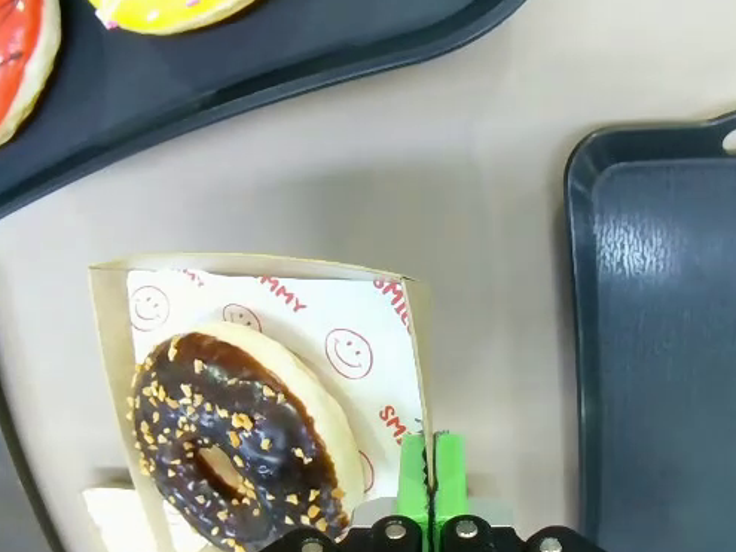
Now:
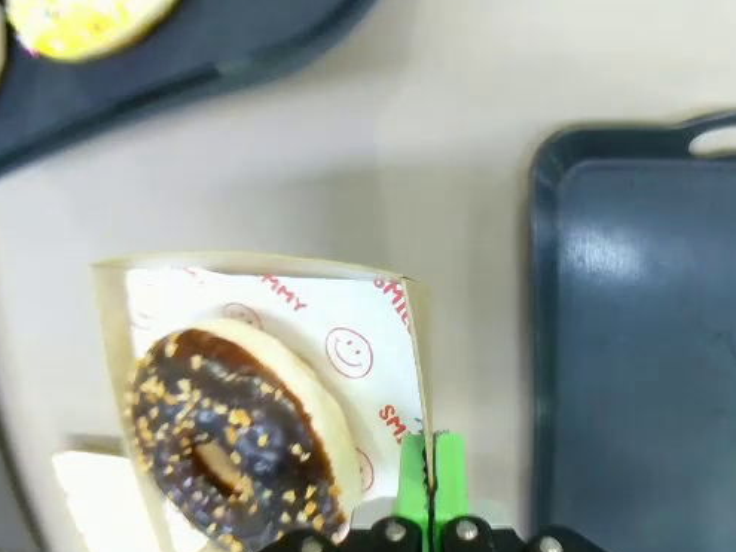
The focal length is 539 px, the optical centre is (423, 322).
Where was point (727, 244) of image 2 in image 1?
out of view
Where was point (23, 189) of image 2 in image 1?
[37, 220]
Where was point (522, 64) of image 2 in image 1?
[548, 68]
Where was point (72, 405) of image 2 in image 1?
[99, 438]
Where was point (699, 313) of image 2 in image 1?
out of view
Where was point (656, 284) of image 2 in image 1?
[695, 286]
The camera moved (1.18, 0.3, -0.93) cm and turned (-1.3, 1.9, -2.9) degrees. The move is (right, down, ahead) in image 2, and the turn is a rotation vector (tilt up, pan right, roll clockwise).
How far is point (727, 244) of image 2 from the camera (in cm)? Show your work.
Match in image 1: out of view, so can't triangulate
Estimated depth ≈ 30.5 cm
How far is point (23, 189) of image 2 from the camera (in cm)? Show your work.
Match in image 1: (37, 220)
Lens distortion: too large to triangulate
Estimated depth ≈ 34.5 cm
